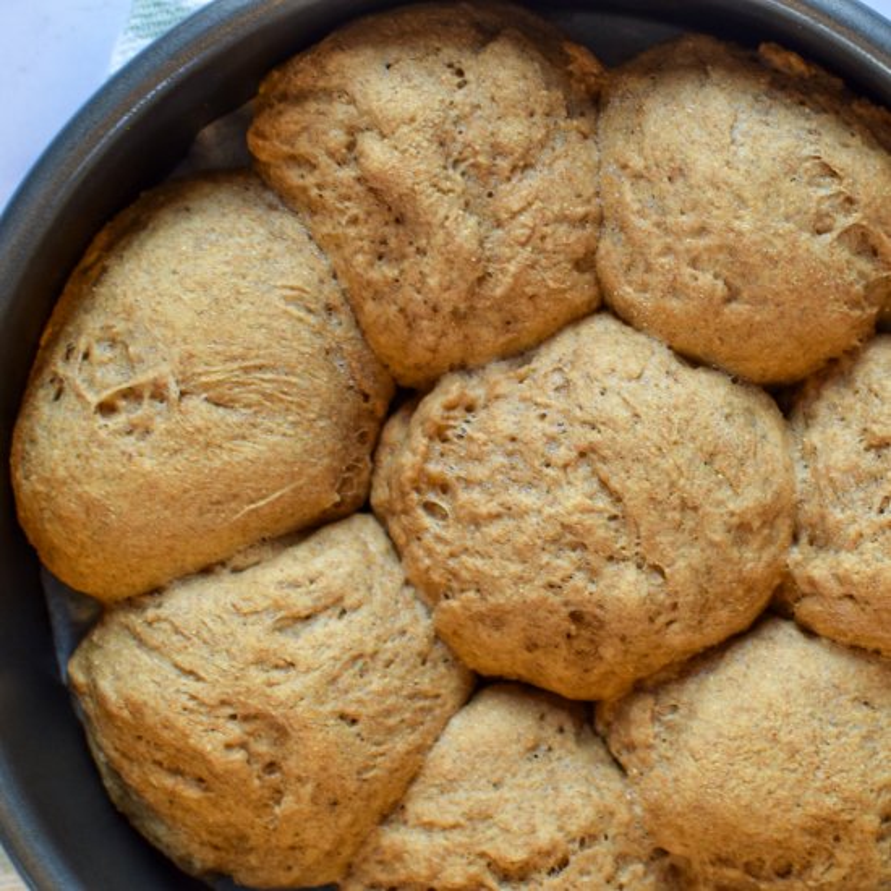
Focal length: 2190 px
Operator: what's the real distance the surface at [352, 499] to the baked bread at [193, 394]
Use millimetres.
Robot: Just about 41 millimetres.
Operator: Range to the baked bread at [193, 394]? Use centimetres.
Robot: About 41.3 centimetres.
